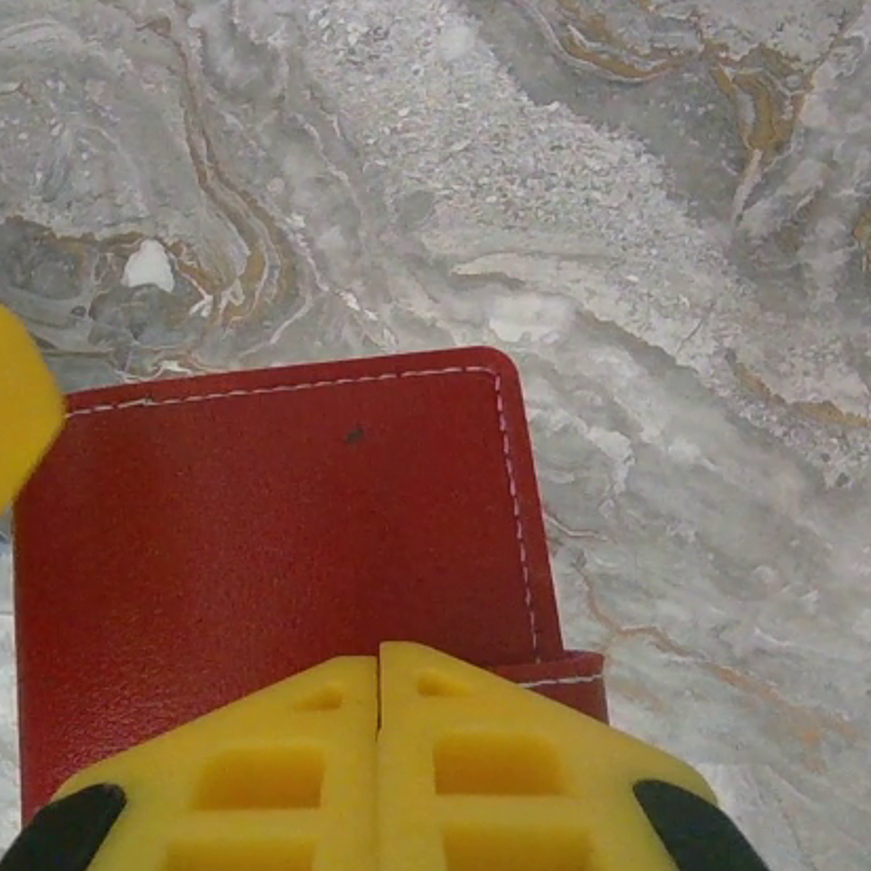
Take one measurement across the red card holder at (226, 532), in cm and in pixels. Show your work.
Physical span ≈ 7.0 cm
Opposite edges: (17, 610), (541, 521)
Span in the image = √((541 − 17)² + (610 − 521)²) = 532 px
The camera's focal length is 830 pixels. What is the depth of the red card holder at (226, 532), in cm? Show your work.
Distance from the camera = focal length × physical span / span in the image = 830 × 7.0 / 532 = 10.9 cm
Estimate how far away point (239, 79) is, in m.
0.285
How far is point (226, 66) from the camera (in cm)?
28.7
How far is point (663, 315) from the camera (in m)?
0.228
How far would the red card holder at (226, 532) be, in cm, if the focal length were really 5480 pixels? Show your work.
Distance from the camera = focal length × physical span / span in the image = 5480 × 7.0 / 532 = 72.1 cm
